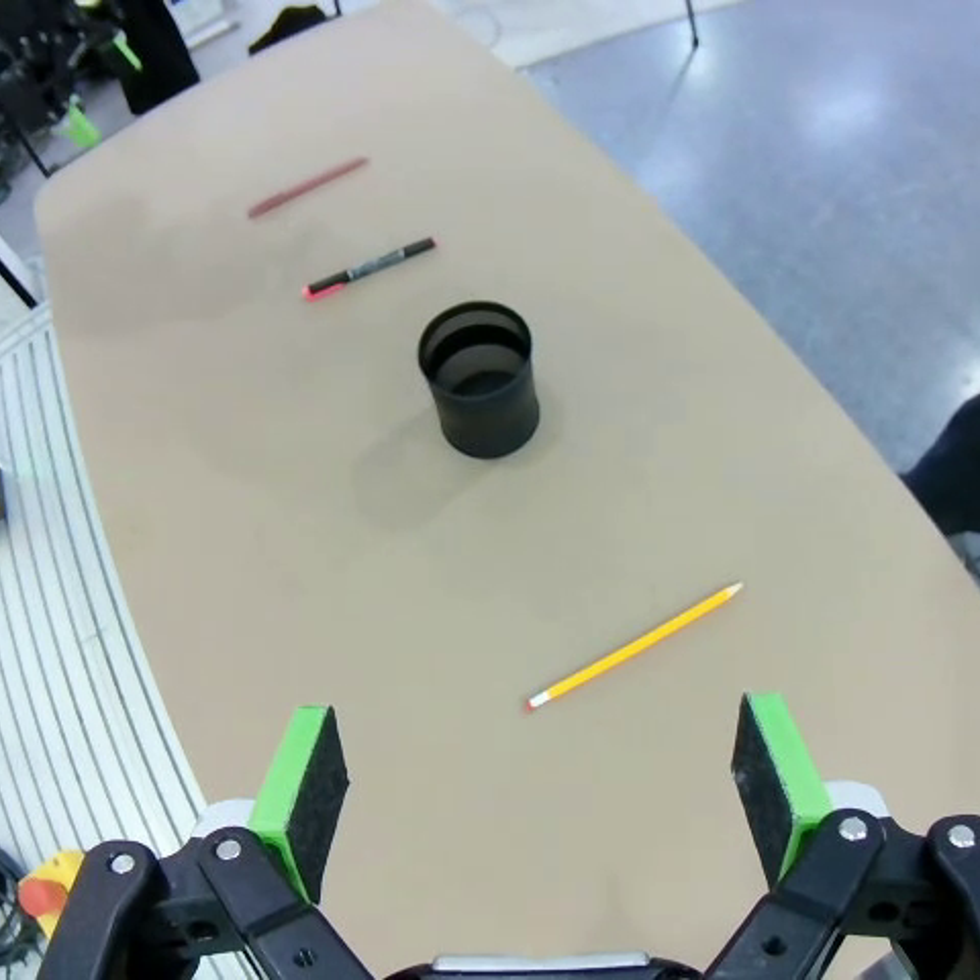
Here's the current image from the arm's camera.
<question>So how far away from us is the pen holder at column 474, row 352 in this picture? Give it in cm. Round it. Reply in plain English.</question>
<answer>From where the picture was taken, the pen holder at column 474, row 352 is about 56 cm away.</answer>
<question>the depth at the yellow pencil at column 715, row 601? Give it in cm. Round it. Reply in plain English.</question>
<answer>In camera coordinates, the yellow pencil at column 715, row 601 has a depth of 53 cm.</answer>
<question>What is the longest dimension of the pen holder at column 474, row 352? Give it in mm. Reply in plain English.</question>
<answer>The estimated length of the pen holder at column 474, row 352 is 123 mm.</answer>
